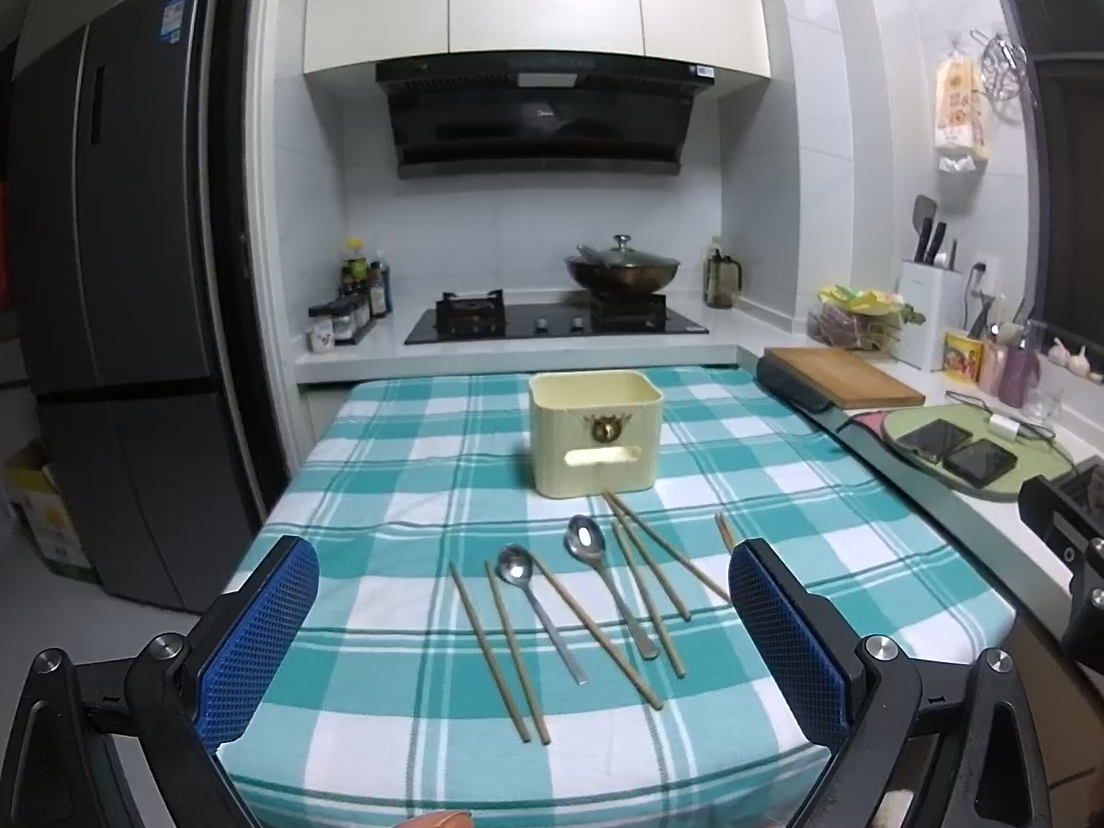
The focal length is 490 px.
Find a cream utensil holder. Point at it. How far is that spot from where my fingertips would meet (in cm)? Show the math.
Where the fingertips would meet: at (519, 530), depth ≈ 13.1 cm
Cream utensil holder: at (593, 423), depth ≈ 57.3 cm
Forward = object depth − fingertip depth = 57.3 − 13.1 = 44.2 cm
Right of the fingertips ≈ 8.6 cm
Down from the fingertips ≈ -1.1 cm
Total distance = √(forward² + right² + down²) = √(44.2² + 8.6² + (-1.1)²) = 45.0 cm
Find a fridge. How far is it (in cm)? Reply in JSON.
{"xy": [168, 454], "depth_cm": 101.6}
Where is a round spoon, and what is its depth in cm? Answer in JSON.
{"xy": [513, 566], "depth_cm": 46.9}
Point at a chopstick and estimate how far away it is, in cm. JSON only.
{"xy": [465, 598], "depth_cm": 44.3}
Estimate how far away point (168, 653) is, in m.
0.062
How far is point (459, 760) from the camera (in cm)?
27.7
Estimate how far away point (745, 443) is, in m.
0.719
